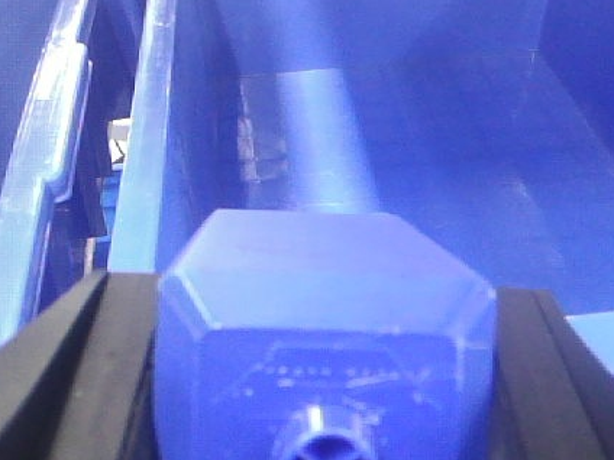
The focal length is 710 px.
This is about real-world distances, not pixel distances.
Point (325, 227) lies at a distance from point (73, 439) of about 49 millimeters.
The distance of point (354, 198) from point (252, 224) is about 409 millimeters.
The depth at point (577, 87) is 585 millimeters.
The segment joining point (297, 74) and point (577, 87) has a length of 239 millimeters.
